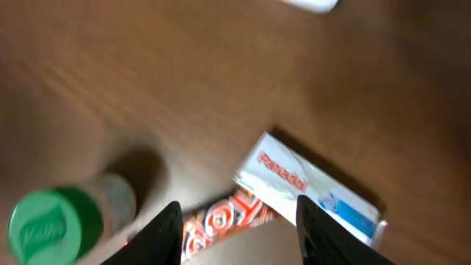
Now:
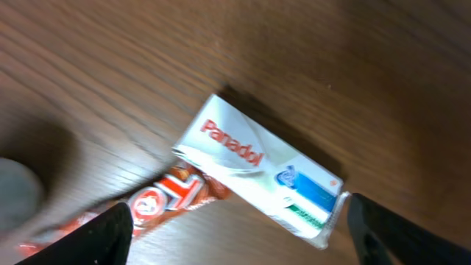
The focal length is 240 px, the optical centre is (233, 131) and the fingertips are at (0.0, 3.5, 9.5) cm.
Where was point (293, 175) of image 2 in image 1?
[334, 202]
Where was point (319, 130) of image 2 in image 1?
[363, 164]
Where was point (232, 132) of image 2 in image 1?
[282, 163]
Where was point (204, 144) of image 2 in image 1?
[261, 172]
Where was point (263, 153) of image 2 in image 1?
[308, 182]
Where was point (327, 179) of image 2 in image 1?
[366, 208]
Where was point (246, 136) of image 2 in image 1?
[294, 168]
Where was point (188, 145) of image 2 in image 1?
[247, 172]
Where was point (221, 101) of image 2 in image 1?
[272, 138]
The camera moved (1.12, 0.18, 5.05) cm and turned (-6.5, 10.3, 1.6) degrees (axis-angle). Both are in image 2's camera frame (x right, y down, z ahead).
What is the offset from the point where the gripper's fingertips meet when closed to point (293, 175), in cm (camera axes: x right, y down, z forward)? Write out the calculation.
In image 1: (334, 202)
Lens distortion: small
Without the rotation = (334, 202) rotated by (6.5, -10.3, -1.6) degrees = (286, 168)
Parallax in x = 286 - 293 = -7 px, too small to triangulate
Depth ≈ 17.5 cm
Right of the camera = (x - centre x) * depth / focal length = (293 - 233) * 17.5 / 240 = 4.4 cm
Down from the camera = (y - centre y) * depth / focal length = (175 - 131) * 17.5 / 240 = 3.2 cm
From the fingertips = (right, down, depth) - fingertips = (4.4, 3.2, 17.5) - (0.0, 3.5, 9.5) = (4.4, -0.3, 8.0) cm
If I closed now, would that point be between the fingertips? no
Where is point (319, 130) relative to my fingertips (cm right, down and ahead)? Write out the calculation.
In image 1: (363, 164)
Lens distortion: small
Without the rotation = (363, 164) rotated by (6.5, -10.3, -1.6) degrees = (311, 132)
Parallax in x = 311 - 319 = -8 px, too small to triangulate
Depth ≈ 20.3 cm
Right of the camera = (x - centre x) * depth / focal length = (319 - 233) * 20.3 / 240 = 7.3 cm
Down from the camera = (y - centre y) * depth / focal length = (130 - 131) * 20.3 / 240 = -0.1 cm
From the fingertips = (right, down, depth) - fingertips = (7.3, -0.1, 20.3) - (0.0, 3.5, 9.5) = (7.3, -3.6, 10.8) cm
If I closed now, would that point be between the fingertips? no
